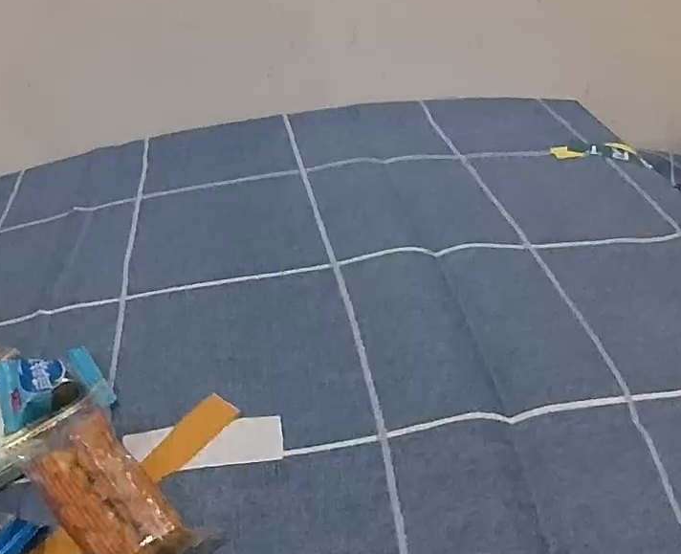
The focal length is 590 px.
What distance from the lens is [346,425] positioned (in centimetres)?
24.8

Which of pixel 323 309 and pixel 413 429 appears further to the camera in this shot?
pixel 323 309

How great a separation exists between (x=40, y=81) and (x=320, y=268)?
12.89 inches

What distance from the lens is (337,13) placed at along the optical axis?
0.48m

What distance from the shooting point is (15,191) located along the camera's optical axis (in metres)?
0.47

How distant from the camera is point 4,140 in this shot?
1.576 ft

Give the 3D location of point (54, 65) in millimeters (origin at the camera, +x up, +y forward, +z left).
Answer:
(198, 455, 238)

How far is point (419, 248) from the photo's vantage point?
35.1 cm

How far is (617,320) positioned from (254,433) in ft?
0.67

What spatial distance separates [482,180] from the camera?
41.8 centimetres

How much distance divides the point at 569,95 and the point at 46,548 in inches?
23.10

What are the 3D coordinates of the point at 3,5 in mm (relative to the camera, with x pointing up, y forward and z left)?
(252, 411, 270)

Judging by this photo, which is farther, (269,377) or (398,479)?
(269,377)

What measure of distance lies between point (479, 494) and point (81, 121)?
1.503 ft

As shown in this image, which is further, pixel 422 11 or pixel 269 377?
pixel 422 11

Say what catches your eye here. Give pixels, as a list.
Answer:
- clear biscuit bag (110, 484)

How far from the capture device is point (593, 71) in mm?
543

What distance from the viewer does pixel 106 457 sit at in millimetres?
211
